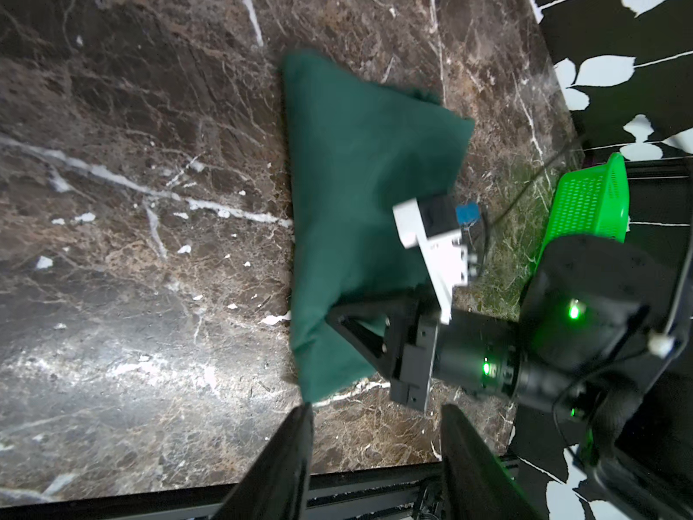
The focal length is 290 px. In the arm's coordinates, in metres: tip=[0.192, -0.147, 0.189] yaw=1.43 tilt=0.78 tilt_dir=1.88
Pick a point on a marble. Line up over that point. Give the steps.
Marble: pixel (131, 374)
Going straight down, the gripper lands at: (221, 294)
Gap right in the image ≈ -0.059 m
Gap up in the image ≈ -0.042 m
Image right, in the arm's axes = (cos(yaw), sin(yaw)) = (cos(1.43), sin(1.43)) = (0.140, 0.990)
Image up, in the arm's axes = (-sin(yaw), cos(yaw)) = (-0.990, 0.140)
Move = gap right · image right + gap up · image up = -0.059 · (0.140, 0.990) + (-0.042) · (-0.990, 0.140) = (0.033, -0.064) m
Goal = tip + move = (0.192, -0.147) + (0.033, -0.064) = (0.225, -0.211) m
Distance to move = √(0.033² + (-0.064)²) = 0.072 m
Lined up already (within 0.02 m)? 0.072 ≥ 0.02, so no
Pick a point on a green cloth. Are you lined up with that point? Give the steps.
Green cloth: pixel (376, 145)
Going straight down, the gripper lands at: (221, 294)
Gap right in the image ≈ 0.139 m
Gap up in the image ≈ 0.117 m
Image right, in the arm's axes = (cos(yaw), sin(yaw)) = (cos(1.43), sin(1.43)) = (0.140, 0.990)
Image up, in the arm's axes = (-sin(yaw), cos(yaw)) = (-0.990, 0.140)
Move = gap right · image right + gap up · image up = 0.139 · (0.140, 0.990) + 0.117 · (-0.990, 0.140) = (-0.096, 0.154) m
Goal = tip + move = (0.192, -0.147) + (-0.096, 0.154) = (0.096, 0.007) m
Distance to move = √((-0.096)² + 0.154²) = 0.181 m
Lined up (within 0.02 m)? 0.181 ≥ 0.02, so no
